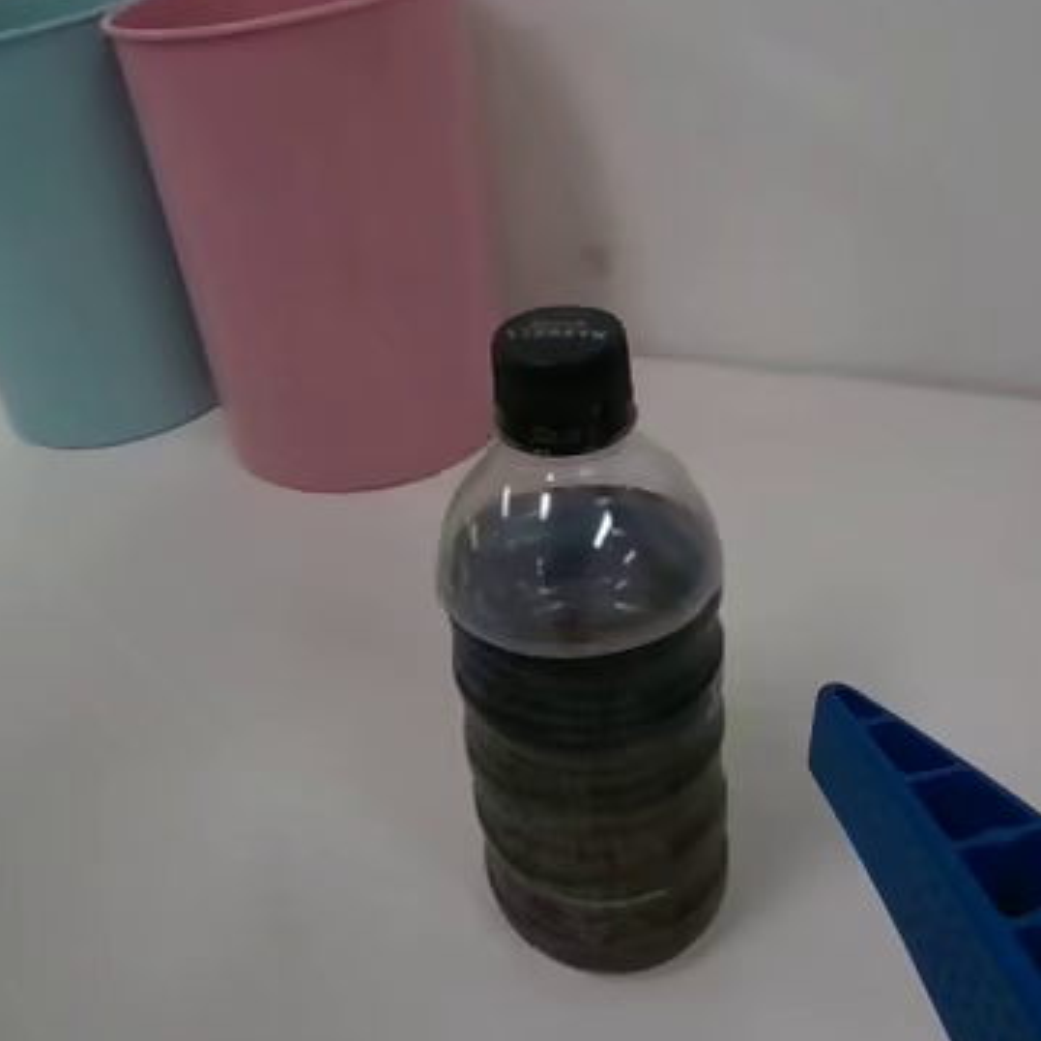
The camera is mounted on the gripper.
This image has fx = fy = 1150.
Input: Planning a pinch grasp: is the bottle located at (592, 720) narrower than the 1 inch finger gap?
Output: no
